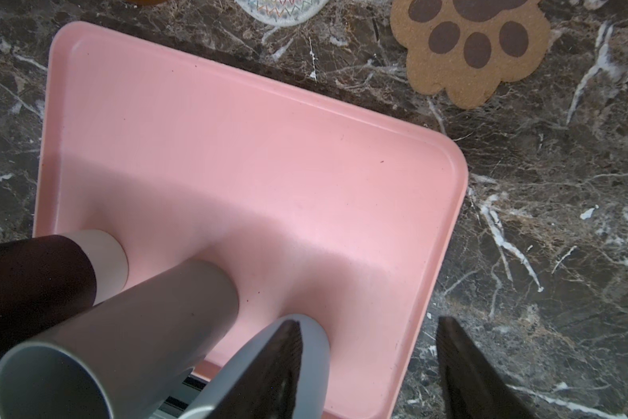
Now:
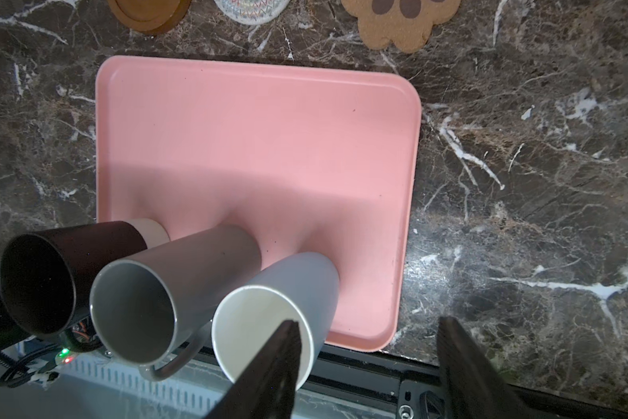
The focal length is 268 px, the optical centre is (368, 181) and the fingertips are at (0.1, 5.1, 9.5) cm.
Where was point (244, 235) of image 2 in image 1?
[223, 279]
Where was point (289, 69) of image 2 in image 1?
[309, 95]
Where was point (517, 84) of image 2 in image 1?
[584, 176]
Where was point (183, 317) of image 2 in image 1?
[122, 414]
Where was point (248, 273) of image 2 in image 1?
[221, 327]
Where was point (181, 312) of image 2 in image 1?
[118, 407]
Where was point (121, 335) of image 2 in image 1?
out of view
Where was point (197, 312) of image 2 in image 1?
[146, 406]
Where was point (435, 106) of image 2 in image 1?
[481, 179]
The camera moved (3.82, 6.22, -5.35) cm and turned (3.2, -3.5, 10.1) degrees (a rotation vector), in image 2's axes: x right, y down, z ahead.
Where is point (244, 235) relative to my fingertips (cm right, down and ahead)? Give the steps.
Match in image 1: (223, 279)
Lens distortion: small
Without the rotation = (223, 279) rotated by (-3.2, 3.5, -10.1) degrees = (261, 316)
Shift in y = 316 - 235 = 81 px
Pixels from centre = 316 - 181 = 135 px
Depth = (focal length * move down - pixels from centre * move ahead) / shift = (268 * 6.22 - 135 * (-5.35)) / 81 = (1666.96 - (-722.25)) / 81 = 2389.21 / 81 = 29.5 cm
Right of the camera ≈ -13.7 cm
Down from the camera ≈ 5.6 cm
Offset = (right, down, depth) - fingertips = (-13.7, 5.6, 29.5) - (0.1, 5.1, 9.5) = (-13.8, 0.5, 20.0) cm
Between the fingers? no
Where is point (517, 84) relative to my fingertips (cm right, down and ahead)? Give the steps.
Match in image 1: (584, 176)
Lens distortion: small
Without the rotation = (584, 176) rotated by (-3.2, 3.5, -10.1) degrees = (608, 150)
Shift in x = 608 - 517 = 91 px
Pixels from centre = 608 - 368 = 240 px
Depth = (focal length * move right - pixels from centre * move ahead) / shift = (268 * 3.82 - 240 * (-5.35)) / 91 = (1023.76 - (-1284)) / 91 = 2307.76 / 91 = 25.4 cm
Right of the camera ≈ 14.1 cm
Down from the camera ≈ -8.5 cm
Offset = (right, down, depth) - fingertips = (14.1, -8.5, 25.4) - (0.1, 5.1, 9.5) = (14.0, -13.6, 15.9) cm
Between the fingers? no
